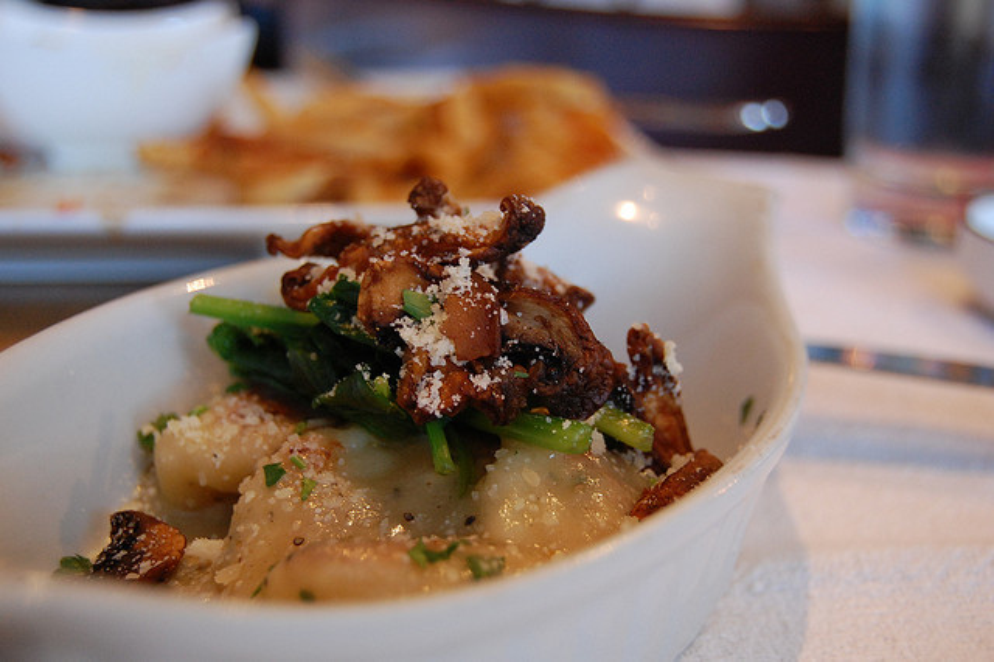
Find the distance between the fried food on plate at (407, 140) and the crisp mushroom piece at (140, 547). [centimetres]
30.3cm
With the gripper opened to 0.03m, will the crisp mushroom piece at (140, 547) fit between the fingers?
Yep
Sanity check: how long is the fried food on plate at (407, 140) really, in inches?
6.9in
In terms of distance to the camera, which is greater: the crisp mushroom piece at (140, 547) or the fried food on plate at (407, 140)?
The fried food on plate
